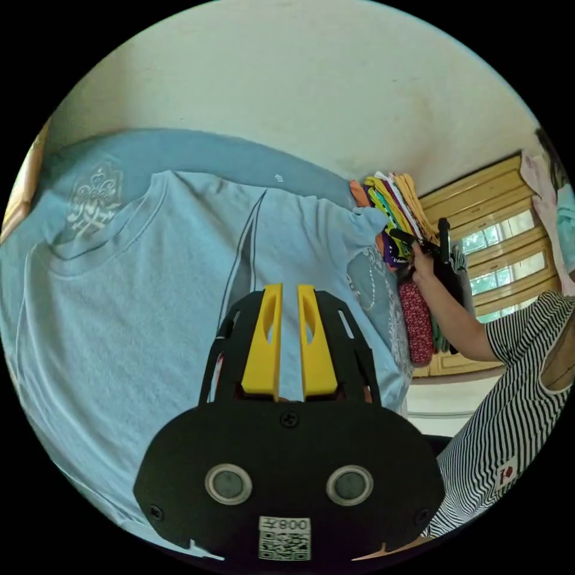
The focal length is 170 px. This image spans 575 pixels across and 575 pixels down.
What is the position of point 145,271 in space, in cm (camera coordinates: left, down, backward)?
(25.2, -3.8, -22.7)

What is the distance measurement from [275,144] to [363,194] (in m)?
0.512

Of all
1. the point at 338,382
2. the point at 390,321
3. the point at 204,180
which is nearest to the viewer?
the point at 338,382

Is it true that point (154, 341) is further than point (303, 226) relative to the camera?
No

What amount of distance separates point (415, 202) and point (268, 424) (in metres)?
0.977

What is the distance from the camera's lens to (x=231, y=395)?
58mm

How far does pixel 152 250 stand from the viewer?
0.778ft

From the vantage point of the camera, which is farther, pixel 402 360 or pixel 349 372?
pixel 402 360

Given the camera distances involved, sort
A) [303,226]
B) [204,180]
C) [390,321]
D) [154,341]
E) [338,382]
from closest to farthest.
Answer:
[338,382], [154,341], [204,180], [303,226], [390,321]

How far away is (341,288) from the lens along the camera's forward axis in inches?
20.61

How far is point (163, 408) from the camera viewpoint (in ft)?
0.640

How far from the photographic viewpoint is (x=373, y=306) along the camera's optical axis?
635 mm

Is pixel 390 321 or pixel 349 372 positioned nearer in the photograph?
pixel 349 372

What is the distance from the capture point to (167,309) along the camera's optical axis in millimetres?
242

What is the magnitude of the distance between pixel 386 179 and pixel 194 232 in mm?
917

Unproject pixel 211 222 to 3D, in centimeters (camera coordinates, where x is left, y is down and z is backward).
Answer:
(16.5, -14.7, -30.9)

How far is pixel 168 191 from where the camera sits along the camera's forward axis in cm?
25.6

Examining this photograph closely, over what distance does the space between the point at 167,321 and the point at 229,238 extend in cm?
20.4

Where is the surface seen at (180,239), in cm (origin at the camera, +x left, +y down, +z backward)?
(21.0, -10.2, -27.2)

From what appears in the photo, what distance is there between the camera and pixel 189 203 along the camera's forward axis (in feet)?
0.931

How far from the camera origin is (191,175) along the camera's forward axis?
11.11 inches

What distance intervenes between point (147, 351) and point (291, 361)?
0.292 metres

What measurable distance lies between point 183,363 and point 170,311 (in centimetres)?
9.2
